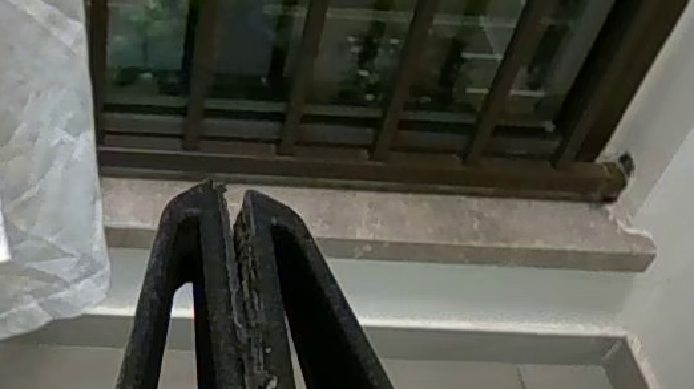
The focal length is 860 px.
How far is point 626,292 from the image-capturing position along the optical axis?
1370 mm

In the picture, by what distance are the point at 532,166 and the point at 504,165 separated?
0.038 metres

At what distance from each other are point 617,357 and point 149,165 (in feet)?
2.593

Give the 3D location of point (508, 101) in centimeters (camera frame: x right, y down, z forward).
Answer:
(21.7, -12.9, 129.7)

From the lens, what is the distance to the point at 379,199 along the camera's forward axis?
3.999 ft

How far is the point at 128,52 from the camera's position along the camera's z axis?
1.085 meters

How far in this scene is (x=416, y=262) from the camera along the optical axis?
3.951 feet

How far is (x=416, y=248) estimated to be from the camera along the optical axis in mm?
1190

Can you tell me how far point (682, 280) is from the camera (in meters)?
1.302

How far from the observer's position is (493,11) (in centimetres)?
117.1

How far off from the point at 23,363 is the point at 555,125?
2.791 feet

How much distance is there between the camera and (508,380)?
139.9 cm

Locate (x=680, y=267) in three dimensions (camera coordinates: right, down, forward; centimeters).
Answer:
(44.8, 10.5, 130.7)

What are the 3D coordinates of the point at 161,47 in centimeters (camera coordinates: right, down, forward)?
(-24.0, -18.9, 108.3)

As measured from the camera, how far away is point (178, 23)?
1063mm

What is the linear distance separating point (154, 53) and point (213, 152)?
0.152 meters

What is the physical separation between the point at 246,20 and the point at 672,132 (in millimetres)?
561

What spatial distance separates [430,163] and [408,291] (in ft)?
0.672
